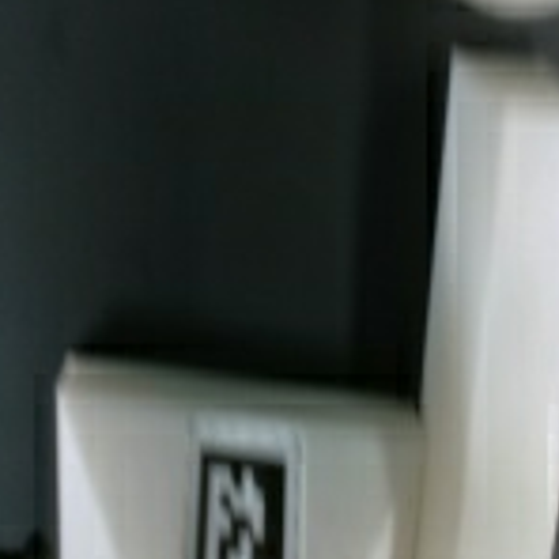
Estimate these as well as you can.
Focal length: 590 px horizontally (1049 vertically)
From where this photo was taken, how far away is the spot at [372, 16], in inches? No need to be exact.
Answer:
5 inches
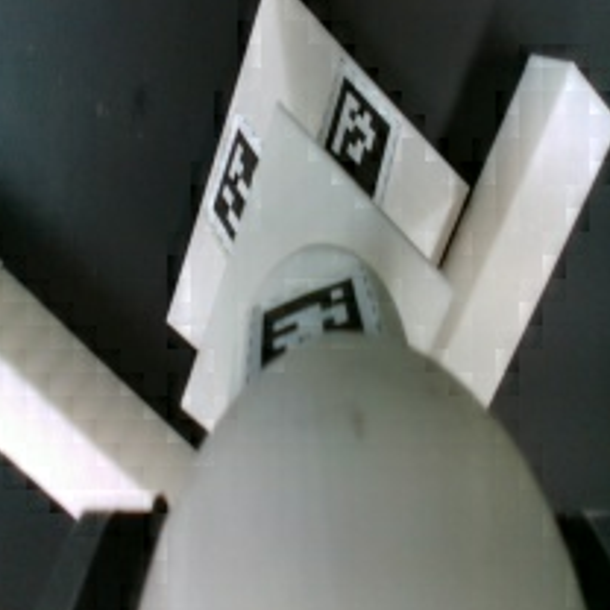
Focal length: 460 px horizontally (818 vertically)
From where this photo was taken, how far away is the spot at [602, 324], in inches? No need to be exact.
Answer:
8 inches
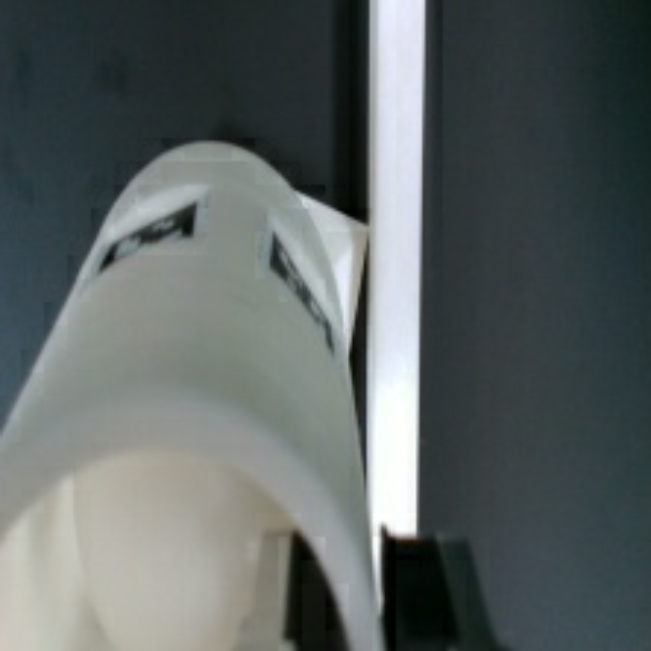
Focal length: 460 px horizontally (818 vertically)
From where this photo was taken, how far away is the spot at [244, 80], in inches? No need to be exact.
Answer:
9 inches
